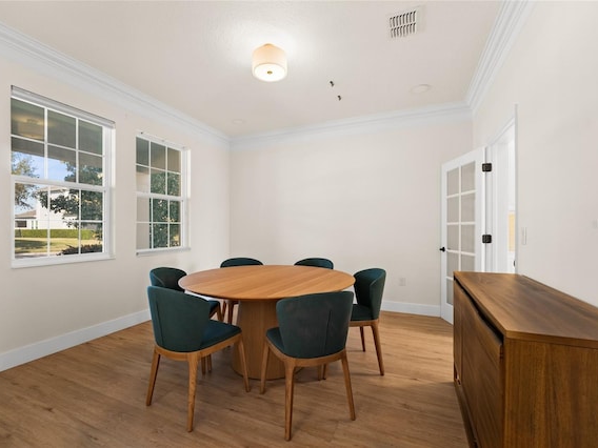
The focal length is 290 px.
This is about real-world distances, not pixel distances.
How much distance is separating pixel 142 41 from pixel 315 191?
115 inches

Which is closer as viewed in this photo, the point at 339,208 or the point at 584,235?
the point at 584,235

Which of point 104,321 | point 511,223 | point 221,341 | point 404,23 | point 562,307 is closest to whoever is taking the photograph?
point 562,307

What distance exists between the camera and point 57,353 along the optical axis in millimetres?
2735

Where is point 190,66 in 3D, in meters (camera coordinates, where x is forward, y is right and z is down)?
(2.92, -1.10, -1.58)

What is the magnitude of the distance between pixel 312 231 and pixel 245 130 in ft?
6.66

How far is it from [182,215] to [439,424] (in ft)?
13.0

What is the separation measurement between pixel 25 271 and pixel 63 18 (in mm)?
2152

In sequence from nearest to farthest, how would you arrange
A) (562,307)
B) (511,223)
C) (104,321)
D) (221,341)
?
(562,307) → (221,341) → (104,321) → (511,223)

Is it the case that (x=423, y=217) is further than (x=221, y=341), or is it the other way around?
(x=423, y=217)

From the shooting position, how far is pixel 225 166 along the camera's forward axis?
5.27m

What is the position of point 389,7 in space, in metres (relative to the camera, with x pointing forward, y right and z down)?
(2.18, 0.66, -1.60)

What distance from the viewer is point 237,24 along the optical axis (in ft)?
7.53

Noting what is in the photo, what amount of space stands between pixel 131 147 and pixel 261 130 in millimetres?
2074

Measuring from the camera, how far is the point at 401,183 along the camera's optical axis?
420 centimetres

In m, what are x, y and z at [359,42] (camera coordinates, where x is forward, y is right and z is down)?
(2.55, 0.52, -1.57)

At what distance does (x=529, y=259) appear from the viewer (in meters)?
1.98

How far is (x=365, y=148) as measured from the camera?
4.40m

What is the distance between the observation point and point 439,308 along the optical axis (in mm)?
3991

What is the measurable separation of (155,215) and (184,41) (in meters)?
2.29

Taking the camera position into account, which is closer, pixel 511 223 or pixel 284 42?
pixel 284 42

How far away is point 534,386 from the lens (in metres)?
0.92

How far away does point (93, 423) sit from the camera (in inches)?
70.5
